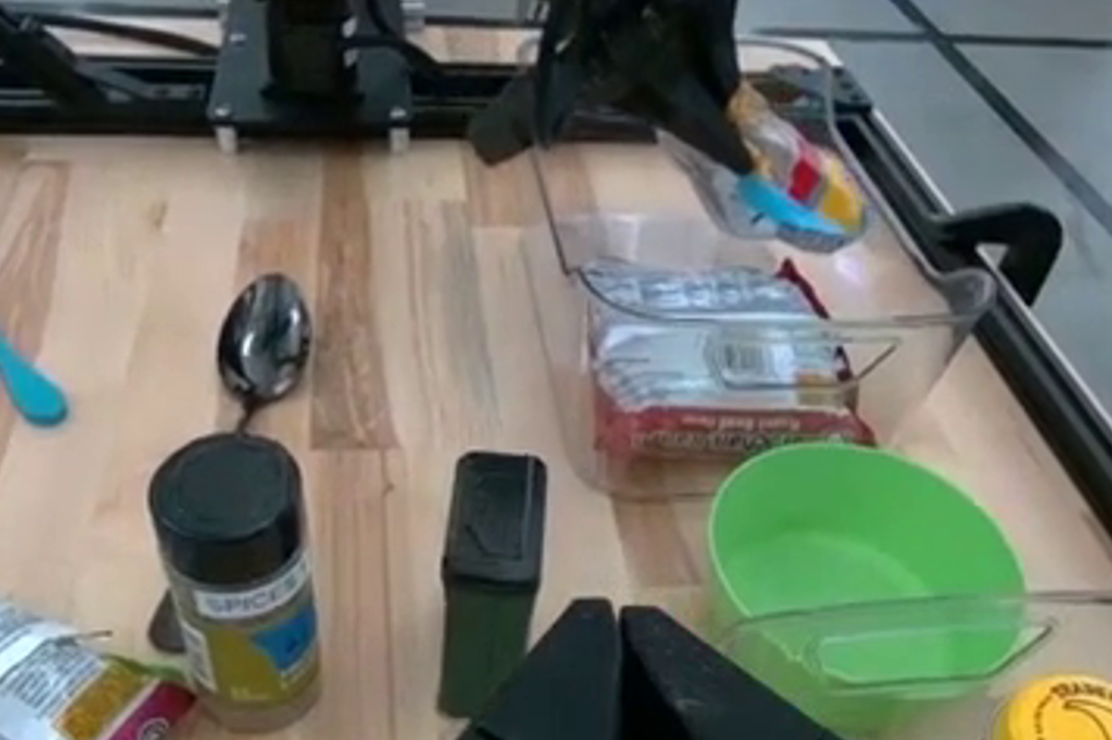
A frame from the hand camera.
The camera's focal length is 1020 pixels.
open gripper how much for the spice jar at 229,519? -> The real-world width of the spice jar at 229,519 is close to 42 millimeters.
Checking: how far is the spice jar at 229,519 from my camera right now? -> The camera is separated from the spice jar at 229,519 by 288 millimeters.
